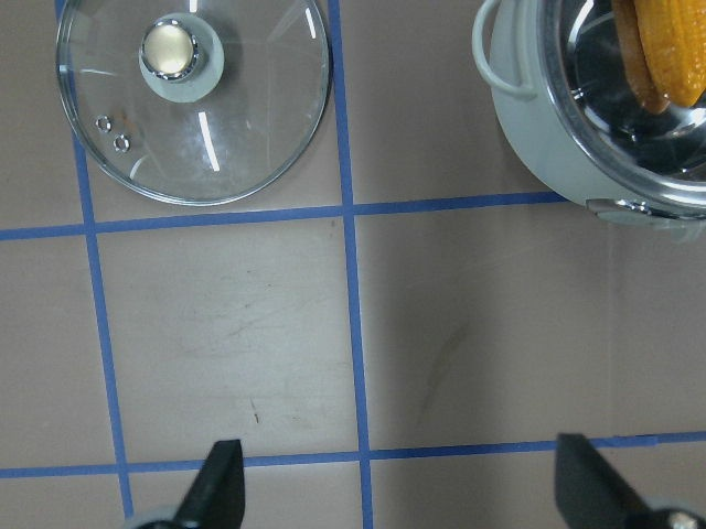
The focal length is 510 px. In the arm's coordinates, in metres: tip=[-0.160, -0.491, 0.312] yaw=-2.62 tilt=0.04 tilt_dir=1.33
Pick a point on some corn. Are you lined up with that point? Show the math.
Corn: pixel (673, 24)
Going straight down, the gripper lands at: (377, 284)
Offset right in the picture ~ 0.206 m
Offset up in the picture ~ 0.198 m
Picture right, in the arm's axes = (cos(yaw), sin(yaw)) = (cos(-2.62), sin(-2.62)) = (-0.867, -0.498)
Picture up, in the arm's axes = (-sin(yaw), cos(yaw)) = (0.498, -0.867)
Move = offset right * picture right + offset up * picture up = 0.206 * (-0.867, -0.498) + 0.198 * (0.498, -0.867) = (-0.080, -0.274) m
Goal = tip + move = (-0.160, -0.491) + (-0.080, -0.274) = (-0.240, -0.765) m
Length of the move = sqrt((-0.080)**2 + (-0.274)**2) = 0.285 m
Lined up (within 0.02 m)? 0.285 >= 0.02, so no
